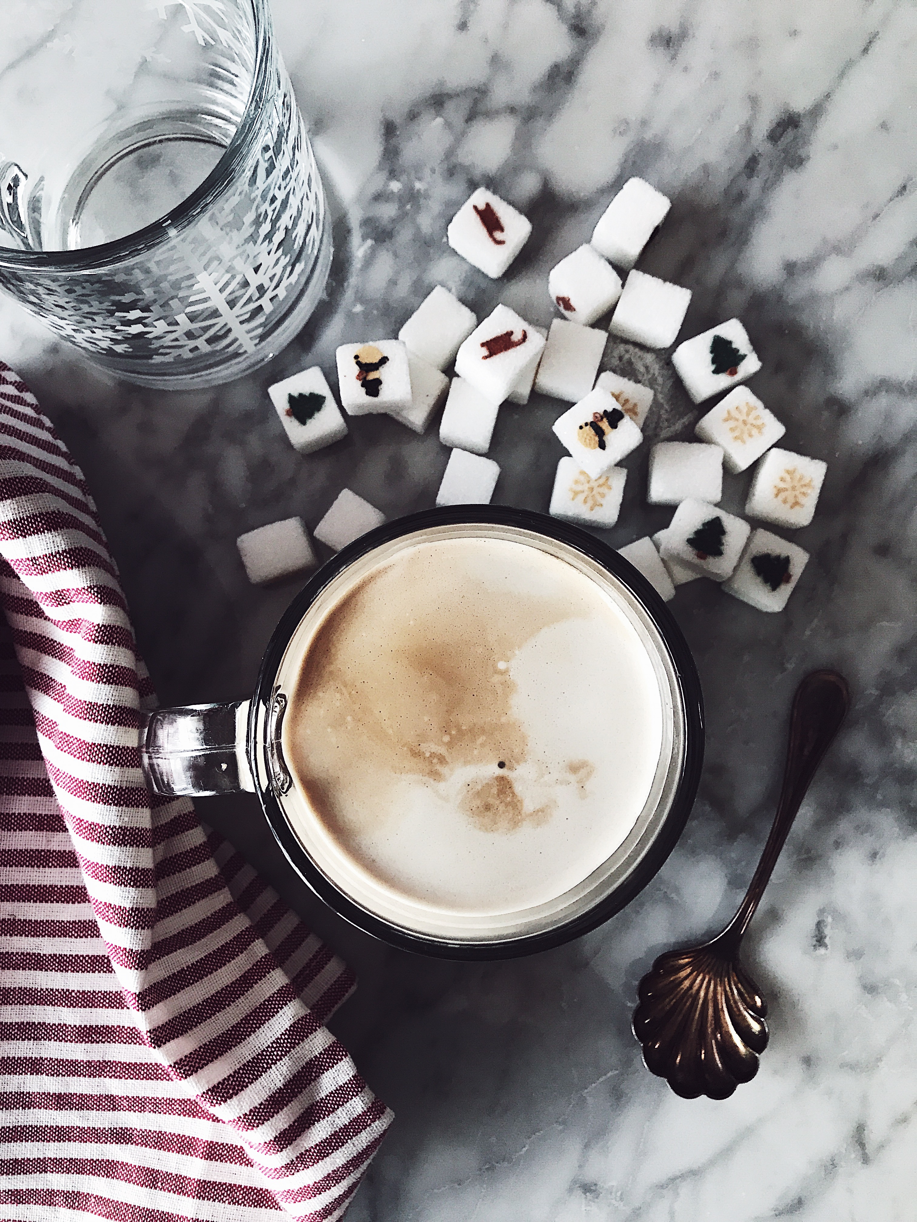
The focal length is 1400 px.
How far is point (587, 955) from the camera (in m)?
0.32
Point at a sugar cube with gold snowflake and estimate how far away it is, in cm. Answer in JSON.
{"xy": [740, 429], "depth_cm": 31.2}
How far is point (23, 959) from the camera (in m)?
0.30
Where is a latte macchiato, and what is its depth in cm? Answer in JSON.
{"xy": [472, 729], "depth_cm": 27.3}
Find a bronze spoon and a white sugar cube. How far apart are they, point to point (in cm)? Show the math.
Bronze spoon: pixel (710, 975), depth ≈ 30.6 cm
White sugar cube: pixel (499, 353), depth ≈ 30.6 cm
Gap in the image plane ≈ 14.4 cm
Depth gap = 30.6 - 30.6 = 0.0 cm
Straight-line distance = sqrt(gap in the image plane^2 + depth gap^2) = sqrt(14.4^2 + 0.0^2) = 14.4 cm
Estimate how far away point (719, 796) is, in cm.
31.5
